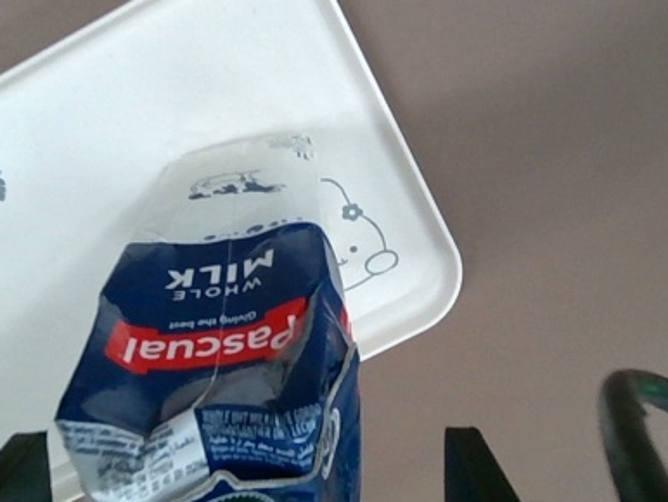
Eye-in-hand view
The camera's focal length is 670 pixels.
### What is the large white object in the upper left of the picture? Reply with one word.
Tray

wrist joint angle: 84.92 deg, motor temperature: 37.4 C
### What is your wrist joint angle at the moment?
84.92 degrees

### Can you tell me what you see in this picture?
A crumpled blue carton of Pascual whole milk is in front of a white tray with a cartoon drawing on it, on a plain brownish surface, with dark gripper fingers at the bottom edge.

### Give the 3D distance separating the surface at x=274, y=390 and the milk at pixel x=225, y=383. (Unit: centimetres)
1.3

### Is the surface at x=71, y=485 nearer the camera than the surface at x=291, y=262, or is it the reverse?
surface at x=291, y=262

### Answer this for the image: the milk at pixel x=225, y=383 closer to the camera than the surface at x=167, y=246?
yes

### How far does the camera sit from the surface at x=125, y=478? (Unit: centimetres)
14.9

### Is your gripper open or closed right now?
My gripper is open, with its two fingers spread apart.

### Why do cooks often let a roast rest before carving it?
Resting helps the meat hold on to its juices when it is cut.

